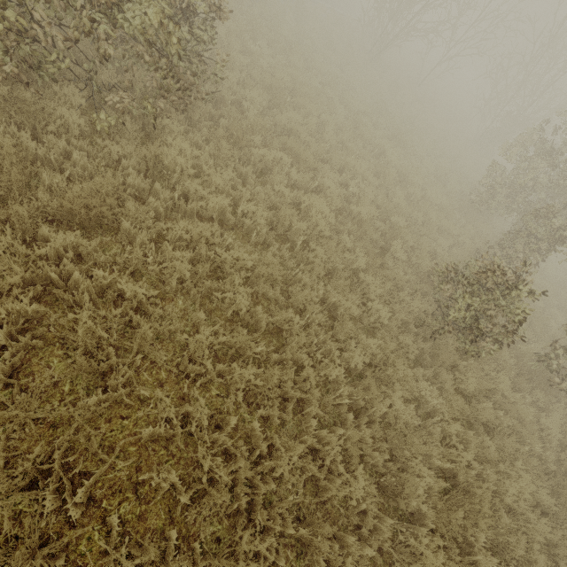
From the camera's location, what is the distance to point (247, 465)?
323cm

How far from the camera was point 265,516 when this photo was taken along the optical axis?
3.06 metres

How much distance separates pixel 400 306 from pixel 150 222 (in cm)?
523

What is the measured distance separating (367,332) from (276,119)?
20.1ft

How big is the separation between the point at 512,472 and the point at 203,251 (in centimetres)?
658

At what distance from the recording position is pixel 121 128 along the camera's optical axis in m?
4.99

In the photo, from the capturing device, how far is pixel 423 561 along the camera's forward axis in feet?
11.7

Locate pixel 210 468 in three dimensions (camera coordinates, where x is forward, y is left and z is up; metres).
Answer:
(3.14, 0.81, -2.05)

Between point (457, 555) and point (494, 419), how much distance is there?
3.01 meters

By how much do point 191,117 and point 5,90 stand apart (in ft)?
9.91

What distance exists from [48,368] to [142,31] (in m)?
4.79

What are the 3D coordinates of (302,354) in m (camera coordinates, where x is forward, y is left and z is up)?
(4.31, -0.29, -1.08)

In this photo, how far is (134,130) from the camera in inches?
211

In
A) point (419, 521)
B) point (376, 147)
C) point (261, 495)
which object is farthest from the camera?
point (376, 147)

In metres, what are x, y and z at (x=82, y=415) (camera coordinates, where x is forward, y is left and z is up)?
(2.97, 2.11, -1.38)

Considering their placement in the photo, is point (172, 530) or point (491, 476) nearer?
point (172, 530)

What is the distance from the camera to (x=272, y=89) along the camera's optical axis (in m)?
8.83

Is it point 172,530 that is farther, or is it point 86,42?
point 86,42

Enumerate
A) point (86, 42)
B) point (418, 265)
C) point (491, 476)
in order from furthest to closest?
point (418, 265) > point (86, 42) > point (491, 476)

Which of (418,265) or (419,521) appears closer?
(419,521)

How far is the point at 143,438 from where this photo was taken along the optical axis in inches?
120

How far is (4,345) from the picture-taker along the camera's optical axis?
9.98ft

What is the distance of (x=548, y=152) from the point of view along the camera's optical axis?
9.88 m
